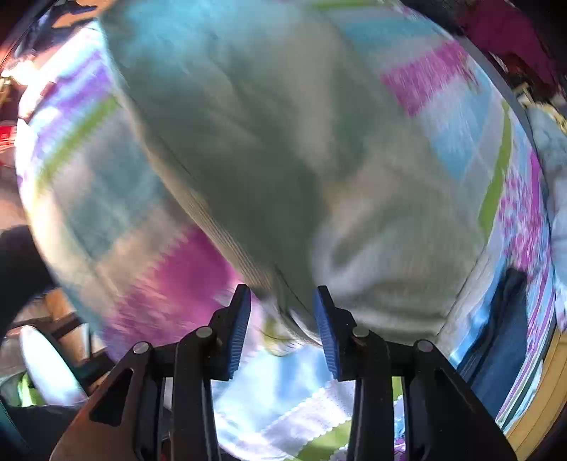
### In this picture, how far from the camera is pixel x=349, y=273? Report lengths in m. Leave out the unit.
0.17

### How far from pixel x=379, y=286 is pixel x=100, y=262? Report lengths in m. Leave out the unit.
0.27

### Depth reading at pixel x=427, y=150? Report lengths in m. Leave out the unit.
0.19

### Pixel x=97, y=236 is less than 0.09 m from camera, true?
No.

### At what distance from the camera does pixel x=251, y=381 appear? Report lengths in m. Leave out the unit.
0.18

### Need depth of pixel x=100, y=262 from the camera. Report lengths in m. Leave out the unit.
0.17

